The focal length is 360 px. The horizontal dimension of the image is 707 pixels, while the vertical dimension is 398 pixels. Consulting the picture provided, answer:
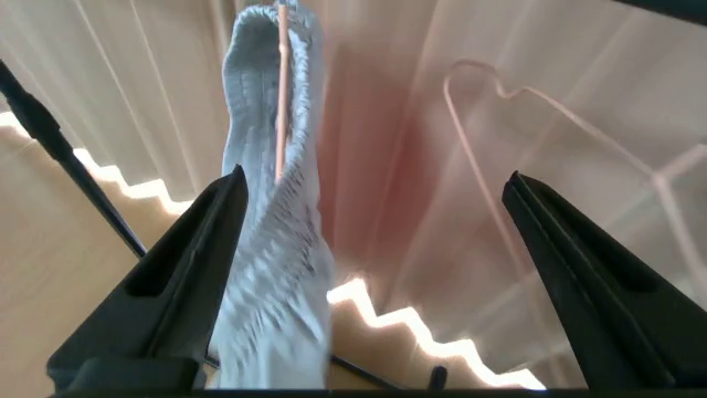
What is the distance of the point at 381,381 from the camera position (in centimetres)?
96.0

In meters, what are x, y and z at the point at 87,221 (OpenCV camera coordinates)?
(-0.820, 0.064, 1.098)

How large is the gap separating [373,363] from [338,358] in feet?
0.319

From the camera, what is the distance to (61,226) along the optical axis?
1086 millimetres

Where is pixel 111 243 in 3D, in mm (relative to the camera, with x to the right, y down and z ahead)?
(-729, 129, 1071)

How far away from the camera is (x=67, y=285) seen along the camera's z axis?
3.263 ft

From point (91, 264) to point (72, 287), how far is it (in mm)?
74

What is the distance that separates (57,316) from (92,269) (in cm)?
14.1

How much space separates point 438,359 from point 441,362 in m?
0.010

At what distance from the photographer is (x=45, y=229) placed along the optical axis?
107.6 centimetres

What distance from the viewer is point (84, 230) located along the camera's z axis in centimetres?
108.3

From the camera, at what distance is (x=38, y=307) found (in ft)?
3.149

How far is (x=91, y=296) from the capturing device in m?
0.982

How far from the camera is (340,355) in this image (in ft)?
3.229

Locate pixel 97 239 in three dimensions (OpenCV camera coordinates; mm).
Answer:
(-771, 116, 1073)

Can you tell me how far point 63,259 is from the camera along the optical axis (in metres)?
1.033
